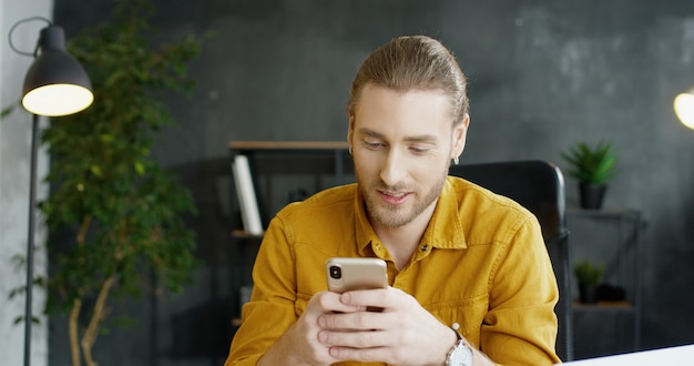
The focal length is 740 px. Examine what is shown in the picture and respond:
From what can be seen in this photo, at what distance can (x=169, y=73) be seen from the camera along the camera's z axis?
3.65 metres

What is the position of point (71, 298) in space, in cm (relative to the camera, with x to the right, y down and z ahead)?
(-114, 48, 307)

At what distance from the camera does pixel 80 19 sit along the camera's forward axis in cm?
368

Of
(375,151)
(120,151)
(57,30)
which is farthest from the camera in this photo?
(120,151)

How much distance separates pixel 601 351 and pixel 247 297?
181 cm

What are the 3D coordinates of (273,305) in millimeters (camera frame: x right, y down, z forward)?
(-136, 226, 1371)

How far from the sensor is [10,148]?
10.3ft

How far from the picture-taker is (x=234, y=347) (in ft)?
4.52

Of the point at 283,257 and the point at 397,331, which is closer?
the point at 397,331

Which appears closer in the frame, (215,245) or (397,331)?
(397,331)

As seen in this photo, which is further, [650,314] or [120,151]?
[650,314]

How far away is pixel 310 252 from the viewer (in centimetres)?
141

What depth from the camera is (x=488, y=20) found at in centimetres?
375

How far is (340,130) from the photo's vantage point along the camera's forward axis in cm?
374

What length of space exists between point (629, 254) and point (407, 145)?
9.32 feet

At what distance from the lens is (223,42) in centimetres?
372

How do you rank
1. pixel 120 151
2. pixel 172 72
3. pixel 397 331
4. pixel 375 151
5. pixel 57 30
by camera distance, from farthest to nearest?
pixel 172 72
pixel 120 151
pixel 57 30
pixel 375 151
pixel 397 331

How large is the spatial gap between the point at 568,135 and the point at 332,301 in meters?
2.95

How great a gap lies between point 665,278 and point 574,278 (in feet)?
1.52

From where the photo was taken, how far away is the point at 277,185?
12.2 ft

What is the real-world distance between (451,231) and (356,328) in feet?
1.24

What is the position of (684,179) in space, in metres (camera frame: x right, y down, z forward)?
(1.70, -0.02, 3.74)

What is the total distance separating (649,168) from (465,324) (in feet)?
9.04
